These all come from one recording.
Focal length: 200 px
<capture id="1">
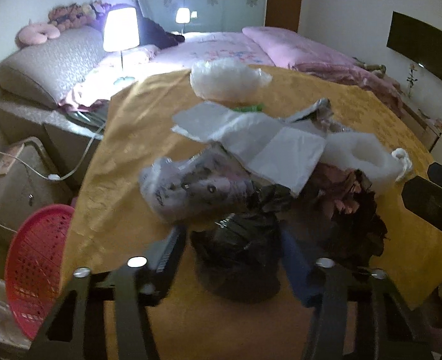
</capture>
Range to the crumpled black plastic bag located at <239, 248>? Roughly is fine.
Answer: Roughly 10 cm from the viewpoint.
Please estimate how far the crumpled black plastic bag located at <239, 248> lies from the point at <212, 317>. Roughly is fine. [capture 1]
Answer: That's roughly 5 cm.
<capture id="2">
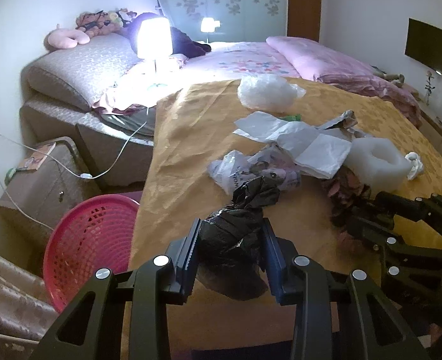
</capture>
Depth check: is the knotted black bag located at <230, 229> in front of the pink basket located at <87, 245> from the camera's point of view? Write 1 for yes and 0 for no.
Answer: 1
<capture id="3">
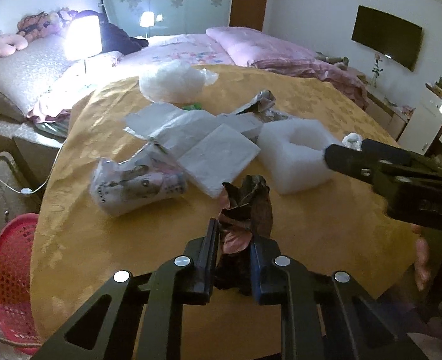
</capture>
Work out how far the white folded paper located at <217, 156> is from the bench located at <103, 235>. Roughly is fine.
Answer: Straight line: 12 cm.
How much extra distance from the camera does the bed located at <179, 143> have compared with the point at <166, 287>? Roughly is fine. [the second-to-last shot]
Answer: That's about 19 cm.
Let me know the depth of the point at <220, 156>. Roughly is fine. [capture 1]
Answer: 15 cm or so.
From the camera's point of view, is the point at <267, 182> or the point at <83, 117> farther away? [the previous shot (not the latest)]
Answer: The point at <83, 117> is further away.
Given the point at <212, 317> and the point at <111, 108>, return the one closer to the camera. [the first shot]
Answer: The point at <212, 317>, it seems.
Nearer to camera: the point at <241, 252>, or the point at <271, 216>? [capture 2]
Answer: The point at <241, 252> sits closer.
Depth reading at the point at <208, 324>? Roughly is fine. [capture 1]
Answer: Its depth is about 10 cm.
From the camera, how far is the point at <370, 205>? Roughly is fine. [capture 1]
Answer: Maybe 10 cm.
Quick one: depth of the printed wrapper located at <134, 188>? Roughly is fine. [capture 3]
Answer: Around 13 cm.
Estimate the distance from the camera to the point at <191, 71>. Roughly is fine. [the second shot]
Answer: Maybe 102 cm.
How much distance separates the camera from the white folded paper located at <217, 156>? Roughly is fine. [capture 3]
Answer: It's roughly 16 cm from the lens.
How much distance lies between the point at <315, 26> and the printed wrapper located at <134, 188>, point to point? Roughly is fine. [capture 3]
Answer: Around 334 cm, point to point.
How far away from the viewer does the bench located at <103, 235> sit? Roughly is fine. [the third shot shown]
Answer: Depth: 13 cm.
